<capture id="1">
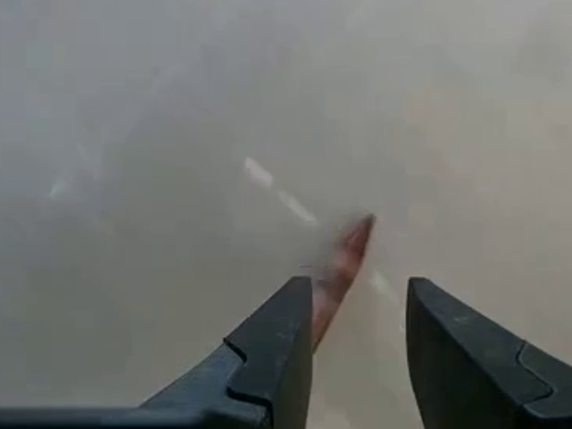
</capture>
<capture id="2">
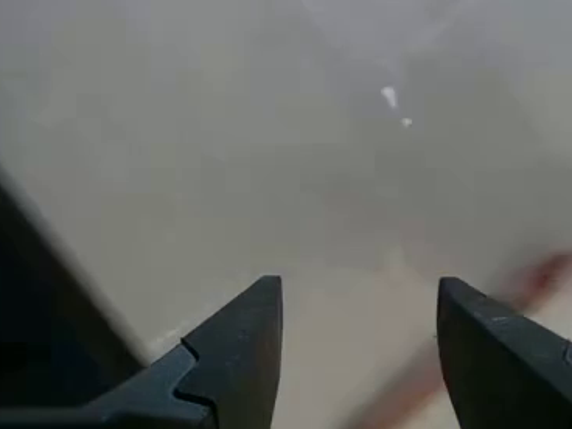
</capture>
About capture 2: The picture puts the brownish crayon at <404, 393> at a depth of 14.2 centimeters.
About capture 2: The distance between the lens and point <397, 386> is 14.2 centimeters.
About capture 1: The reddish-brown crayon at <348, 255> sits 14.0 centimeters from the camera.
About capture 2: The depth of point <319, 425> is 15.4 centimeters.
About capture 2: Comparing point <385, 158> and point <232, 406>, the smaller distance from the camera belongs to point <232, 406>.
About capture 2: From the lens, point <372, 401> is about 14.6 centimeters away.
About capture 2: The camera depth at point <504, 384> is 7.4 centimeters.
